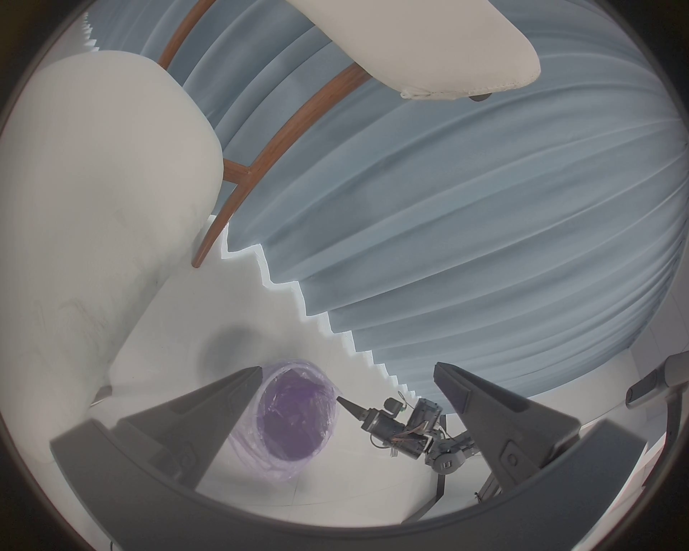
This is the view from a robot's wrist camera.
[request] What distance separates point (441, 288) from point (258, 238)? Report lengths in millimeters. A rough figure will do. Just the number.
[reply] 647
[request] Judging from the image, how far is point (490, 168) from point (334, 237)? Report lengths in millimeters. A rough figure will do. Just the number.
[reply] 426
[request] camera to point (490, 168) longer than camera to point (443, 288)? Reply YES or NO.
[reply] NO.
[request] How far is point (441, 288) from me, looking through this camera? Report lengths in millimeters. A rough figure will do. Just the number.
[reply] 586
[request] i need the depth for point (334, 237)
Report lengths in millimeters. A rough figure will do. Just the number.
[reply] 515
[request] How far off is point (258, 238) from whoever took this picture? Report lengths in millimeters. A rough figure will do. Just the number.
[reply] 592
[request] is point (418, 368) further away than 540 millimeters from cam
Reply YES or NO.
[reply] YES.
